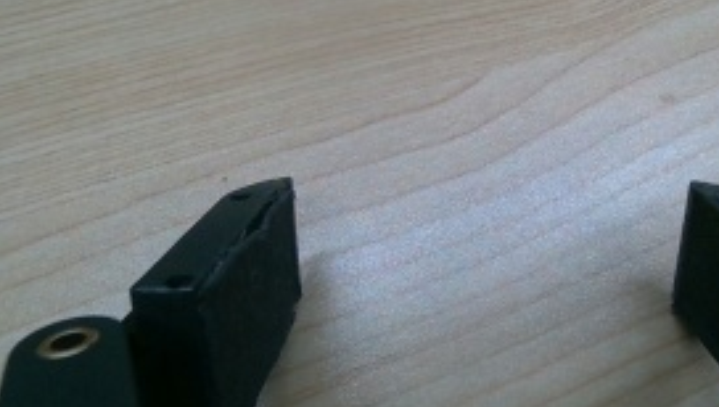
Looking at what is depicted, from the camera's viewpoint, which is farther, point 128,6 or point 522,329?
point 128,6

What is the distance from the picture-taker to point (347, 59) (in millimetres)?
136

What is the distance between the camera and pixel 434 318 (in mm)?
106

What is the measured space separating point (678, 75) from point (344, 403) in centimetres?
10.2

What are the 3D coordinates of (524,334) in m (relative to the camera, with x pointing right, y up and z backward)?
(0.030, -0.024, -0.102)

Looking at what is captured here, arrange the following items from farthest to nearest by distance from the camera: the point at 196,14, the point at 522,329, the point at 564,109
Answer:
the point at 196,14
the point at 564,109
the point at 522,329

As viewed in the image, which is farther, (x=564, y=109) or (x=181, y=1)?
(x=181, y=1)

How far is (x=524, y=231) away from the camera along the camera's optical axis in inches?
4.38

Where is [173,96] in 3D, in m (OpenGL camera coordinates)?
(-0.042, 0.024, -0.136)

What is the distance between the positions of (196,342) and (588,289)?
72mm

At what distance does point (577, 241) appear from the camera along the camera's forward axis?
10.9 cm

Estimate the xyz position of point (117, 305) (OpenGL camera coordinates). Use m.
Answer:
(-0.045, -0.019, -0.114)

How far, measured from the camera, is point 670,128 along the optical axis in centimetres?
11.8

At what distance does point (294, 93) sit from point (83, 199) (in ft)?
0.160

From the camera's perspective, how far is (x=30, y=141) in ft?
0.439

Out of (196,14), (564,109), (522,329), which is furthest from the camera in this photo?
(196,14)

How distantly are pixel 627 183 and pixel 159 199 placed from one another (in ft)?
0.317

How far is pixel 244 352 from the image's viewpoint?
2.92 inches

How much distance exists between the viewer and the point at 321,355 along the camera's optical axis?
0.345 ft

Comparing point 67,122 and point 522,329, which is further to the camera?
point 67,122

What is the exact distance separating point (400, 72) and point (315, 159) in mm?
29

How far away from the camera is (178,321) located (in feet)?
0.213

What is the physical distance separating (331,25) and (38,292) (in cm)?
8.4
